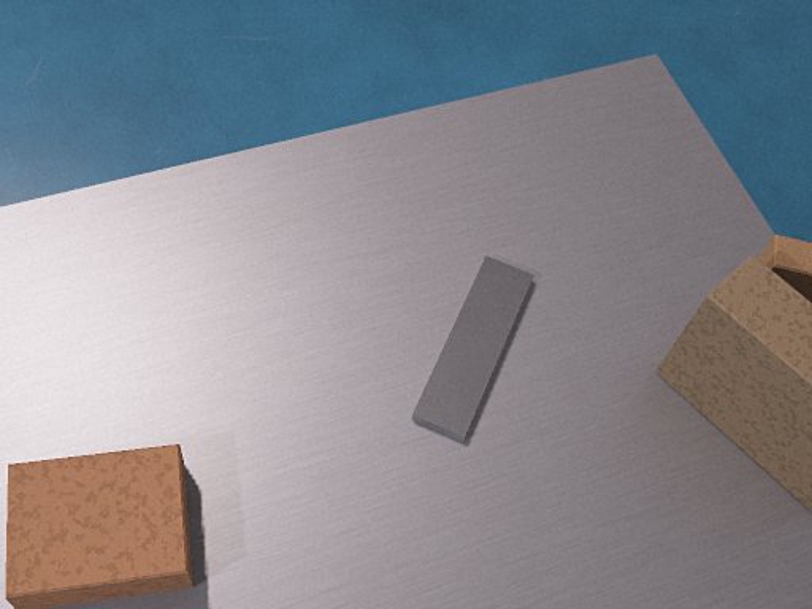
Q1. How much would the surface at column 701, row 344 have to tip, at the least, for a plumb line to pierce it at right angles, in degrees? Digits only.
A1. 90

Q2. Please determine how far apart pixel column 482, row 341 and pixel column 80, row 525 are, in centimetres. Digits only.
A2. 16.3

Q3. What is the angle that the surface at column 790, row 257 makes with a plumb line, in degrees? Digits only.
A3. 90

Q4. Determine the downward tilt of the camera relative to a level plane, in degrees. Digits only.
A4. 59

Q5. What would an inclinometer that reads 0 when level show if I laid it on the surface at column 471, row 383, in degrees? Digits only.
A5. 0

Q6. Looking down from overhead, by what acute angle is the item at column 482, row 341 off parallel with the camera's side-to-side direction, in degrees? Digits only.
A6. 67

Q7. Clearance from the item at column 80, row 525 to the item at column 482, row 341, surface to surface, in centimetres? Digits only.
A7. 8.5

